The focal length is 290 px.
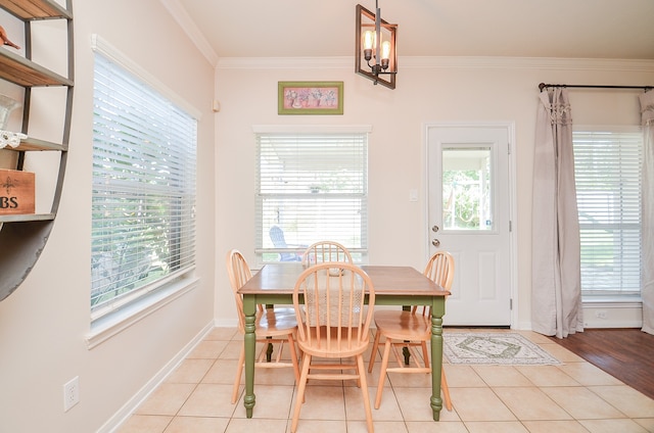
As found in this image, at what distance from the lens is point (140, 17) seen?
1.86 meters

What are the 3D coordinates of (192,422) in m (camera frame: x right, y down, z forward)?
(-0.76, 1.17, 1.68)

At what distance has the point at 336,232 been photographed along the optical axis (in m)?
3.09

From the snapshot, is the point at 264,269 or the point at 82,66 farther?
the point at 264,269

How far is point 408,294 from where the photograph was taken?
67.3 inches

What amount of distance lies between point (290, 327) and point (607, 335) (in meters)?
3.17

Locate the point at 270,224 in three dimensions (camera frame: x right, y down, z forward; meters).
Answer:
(-0.60, 0.08, 3.10)

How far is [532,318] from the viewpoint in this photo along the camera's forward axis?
2988 millimetres

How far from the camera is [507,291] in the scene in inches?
120

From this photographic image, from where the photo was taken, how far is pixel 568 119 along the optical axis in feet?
9.57

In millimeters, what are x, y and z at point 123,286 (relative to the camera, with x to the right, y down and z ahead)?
(-1226, 421, 1771)

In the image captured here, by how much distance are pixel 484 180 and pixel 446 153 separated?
490 mm

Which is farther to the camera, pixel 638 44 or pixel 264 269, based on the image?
pixel 638 44

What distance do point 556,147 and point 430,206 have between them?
4.39 feet

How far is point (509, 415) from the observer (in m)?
1.76

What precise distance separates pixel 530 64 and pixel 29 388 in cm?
439

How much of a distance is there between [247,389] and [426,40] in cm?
315

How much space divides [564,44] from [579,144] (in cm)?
100

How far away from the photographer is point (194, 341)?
260 cm

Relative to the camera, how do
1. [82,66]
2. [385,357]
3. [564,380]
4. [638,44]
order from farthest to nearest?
[638,44] → [564,380] → [385,357] → [82,66]

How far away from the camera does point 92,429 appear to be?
4.84ft

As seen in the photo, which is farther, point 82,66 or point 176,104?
point 176,104

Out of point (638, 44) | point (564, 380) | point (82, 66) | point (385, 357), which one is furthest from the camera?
point (638, 44)
